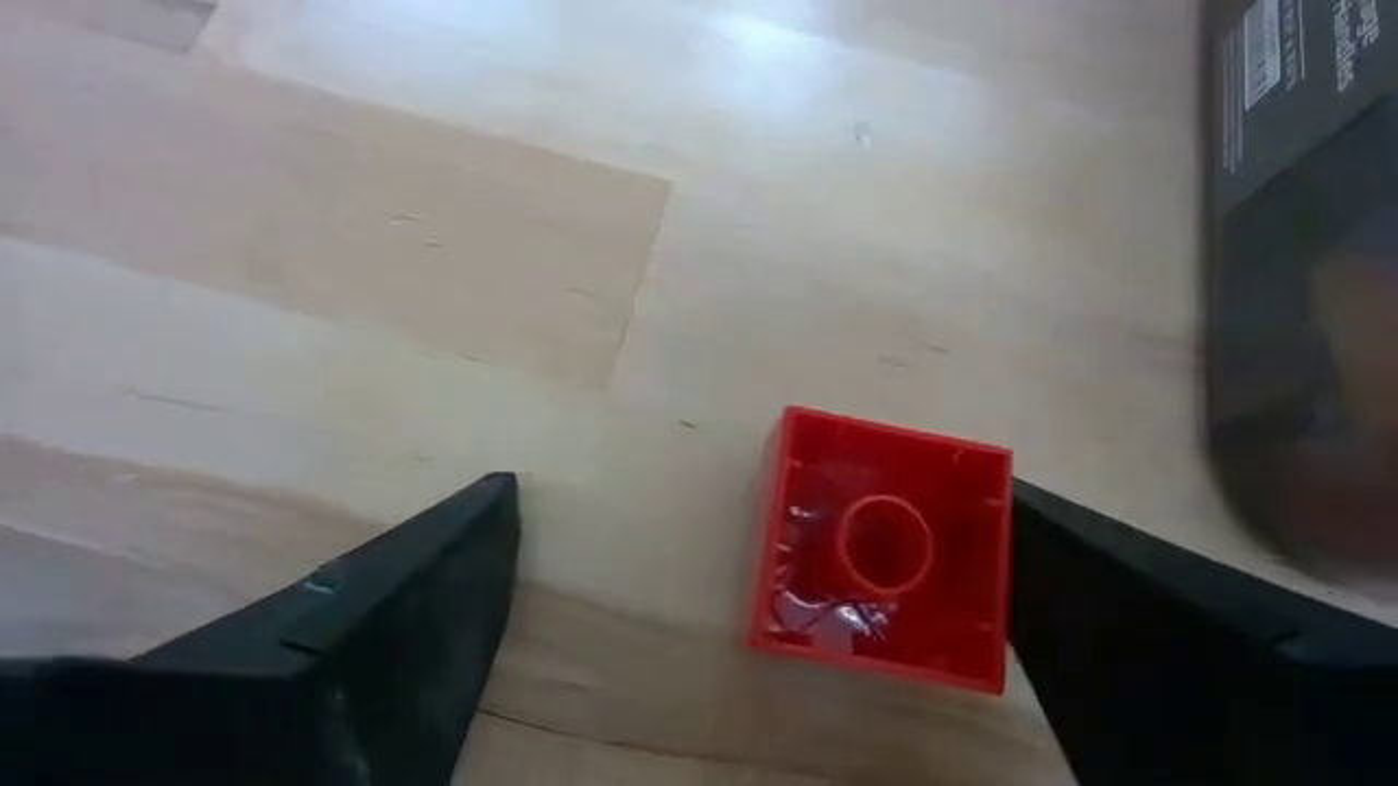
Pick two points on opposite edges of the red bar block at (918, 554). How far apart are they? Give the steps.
True size ≈ 3.2 cm
Endpoints: (766, 526), (1009, 571)
Apparent size = √((1009 − 766)² + (571 − 526)²) = 247 px
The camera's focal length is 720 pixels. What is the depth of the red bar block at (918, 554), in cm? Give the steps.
Depth = focal length × true size / apparent size = 720 × 3.2 / 247 = 9.3 cm
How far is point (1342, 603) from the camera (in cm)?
11.6
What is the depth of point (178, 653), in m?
0.056
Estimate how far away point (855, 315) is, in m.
0.128
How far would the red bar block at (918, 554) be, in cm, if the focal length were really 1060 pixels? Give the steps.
Depth = focal length × true size / apparent size = 1060 × 3.2 / 247 = 13.7 cm
